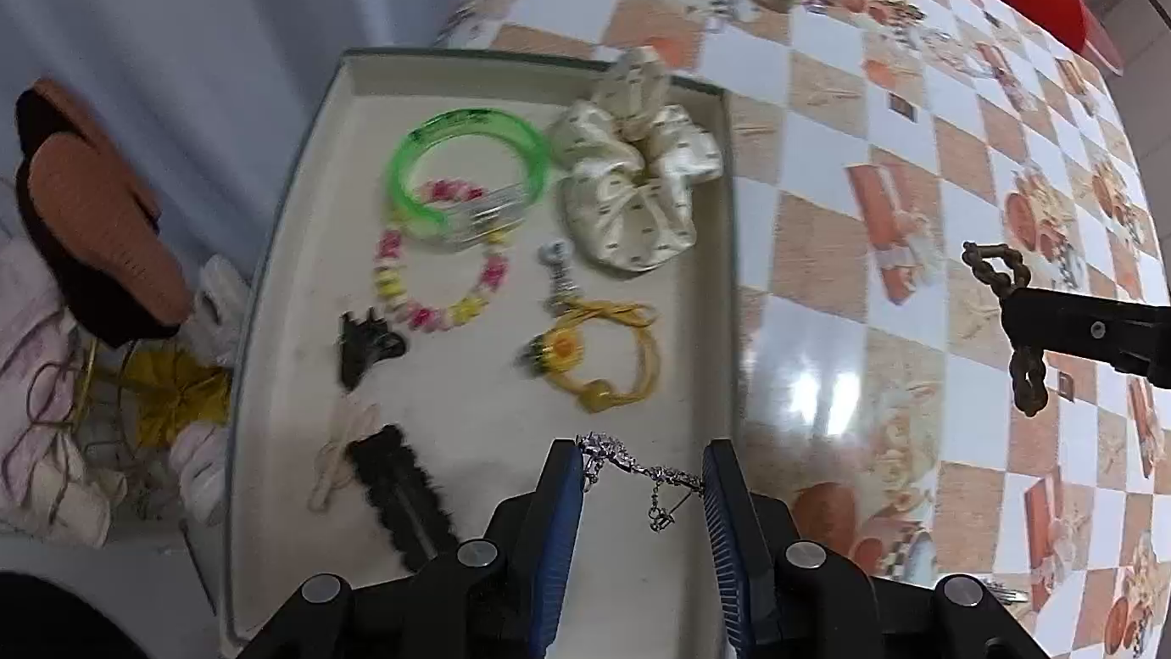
Determine whether the cream scrunchie at 635,153 is wider than 5 centimetres. True or false? Answer: true
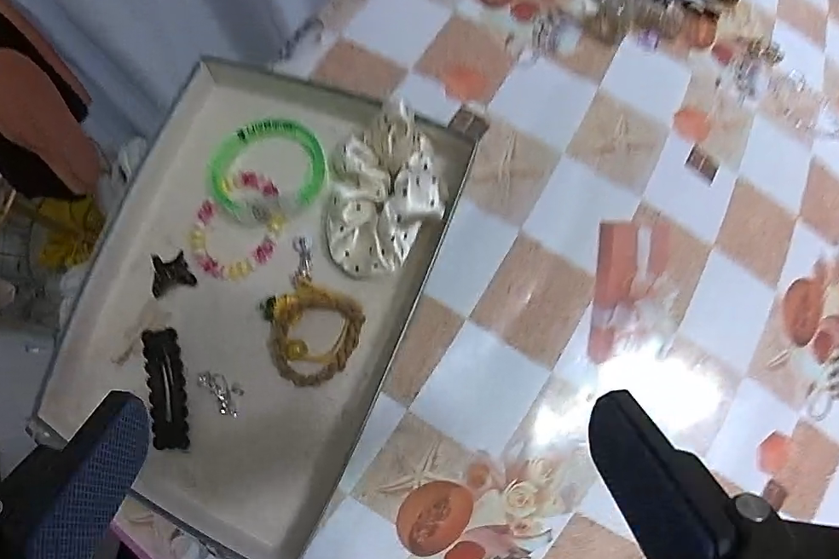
Determine whether the cream dotted scrunchie at 388,187 is wider than 3 centimetres. True or false? Answer: true
